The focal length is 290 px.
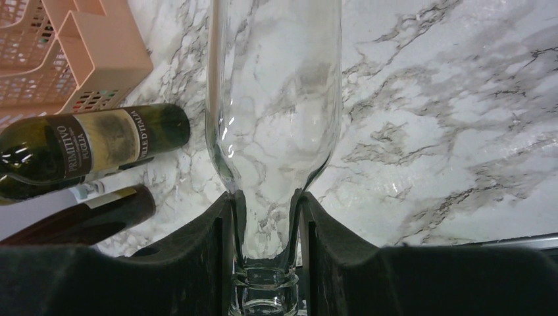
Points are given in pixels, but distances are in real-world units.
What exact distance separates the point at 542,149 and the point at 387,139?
0.12 m

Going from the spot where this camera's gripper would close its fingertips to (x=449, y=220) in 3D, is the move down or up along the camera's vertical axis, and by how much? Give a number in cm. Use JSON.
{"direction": "down", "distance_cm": 3.9}

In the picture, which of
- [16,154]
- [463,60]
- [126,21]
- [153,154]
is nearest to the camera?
[463,60]

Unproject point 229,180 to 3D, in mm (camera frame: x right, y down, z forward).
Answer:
(-24, 10, 134)

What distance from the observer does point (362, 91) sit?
0.922 ft

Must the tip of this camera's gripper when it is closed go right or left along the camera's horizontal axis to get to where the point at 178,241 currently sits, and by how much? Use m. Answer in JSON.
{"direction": "left", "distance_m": 0.023}

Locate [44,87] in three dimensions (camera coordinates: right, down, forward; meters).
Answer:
(-0.443, -0.136, 0.530)

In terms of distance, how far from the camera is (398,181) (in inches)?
11.18

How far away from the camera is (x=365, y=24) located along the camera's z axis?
0.864 feet

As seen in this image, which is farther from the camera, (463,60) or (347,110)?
(347,110)

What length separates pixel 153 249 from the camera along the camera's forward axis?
0.07m

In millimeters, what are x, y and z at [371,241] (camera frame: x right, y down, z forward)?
(101, 91, 317)

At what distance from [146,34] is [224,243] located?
1.450 ft

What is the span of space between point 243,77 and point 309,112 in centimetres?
3.5

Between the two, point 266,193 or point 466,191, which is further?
point 466,191

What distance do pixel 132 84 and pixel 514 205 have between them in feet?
1.73

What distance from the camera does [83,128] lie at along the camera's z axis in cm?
31.4

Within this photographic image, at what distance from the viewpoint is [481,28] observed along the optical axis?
0.717 feet

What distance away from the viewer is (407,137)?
0.27 metres

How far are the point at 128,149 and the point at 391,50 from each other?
318mm

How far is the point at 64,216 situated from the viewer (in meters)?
0.45

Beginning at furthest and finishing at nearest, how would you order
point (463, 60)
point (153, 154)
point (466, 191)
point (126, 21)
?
point (126, 21)
point (153, 154)
point (466, 191)
point (463, 60)

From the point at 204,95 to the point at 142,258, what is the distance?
365 millimetres

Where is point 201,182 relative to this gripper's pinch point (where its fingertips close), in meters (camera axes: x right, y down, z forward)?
(-0.120, 0.017, 0.304)

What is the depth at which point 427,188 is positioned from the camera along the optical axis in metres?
0.27

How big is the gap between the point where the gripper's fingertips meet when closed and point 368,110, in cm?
17.5

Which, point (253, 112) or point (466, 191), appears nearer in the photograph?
point (253, 112)
